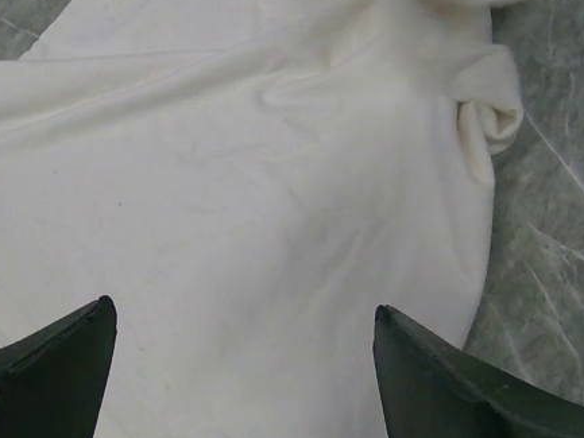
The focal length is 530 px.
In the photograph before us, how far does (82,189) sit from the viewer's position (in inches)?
15.19

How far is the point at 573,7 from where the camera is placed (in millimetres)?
372

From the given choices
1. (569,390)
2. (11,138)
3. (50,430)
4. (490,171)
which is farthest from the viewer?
(11,138)

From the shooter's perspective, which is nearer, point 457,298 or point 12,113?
point 457,298

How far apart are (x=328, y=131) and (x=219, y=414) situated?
0.648 feet

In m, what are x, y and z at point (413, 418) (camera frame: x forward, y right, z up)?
(0.110, 0.026, -0.042)

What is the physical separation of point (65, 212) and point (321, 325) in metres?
0.208

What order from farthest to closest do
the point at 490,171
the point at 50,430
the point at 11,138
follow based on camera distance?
1. the point at 11,138
2. the point at 490,171
3. the point at 50,430

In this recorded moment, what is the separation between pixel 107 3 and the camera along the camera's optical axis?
450mm

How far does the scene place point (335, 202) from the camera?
345 mm

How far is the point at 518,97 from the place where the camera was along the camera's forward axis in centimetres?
33.3

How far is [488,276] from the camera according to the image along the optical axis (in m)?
0.317

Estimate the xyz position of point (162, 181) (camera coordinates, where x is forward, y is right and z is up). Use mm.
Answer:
(375, -93, 27)

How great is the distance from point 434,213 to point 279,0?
0.212 metres

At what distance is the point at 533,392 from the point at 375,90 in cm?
30.6

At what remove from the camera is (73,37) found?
443 mm

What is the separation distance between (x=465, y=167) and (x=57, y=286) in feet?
0.935

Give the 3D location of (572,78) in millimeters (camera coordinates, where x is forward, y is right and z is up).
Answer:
(353, 180, 90)

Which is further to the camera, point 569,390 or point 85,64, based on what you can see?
point 85,64

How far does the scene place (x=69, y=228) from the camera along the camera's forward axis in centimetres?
37.5

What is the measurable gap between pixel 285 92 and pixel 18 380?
0.320 m

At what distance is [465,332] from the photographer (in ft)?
0.949

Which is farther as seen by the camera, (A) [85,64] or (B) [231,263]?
(A) [85,64]
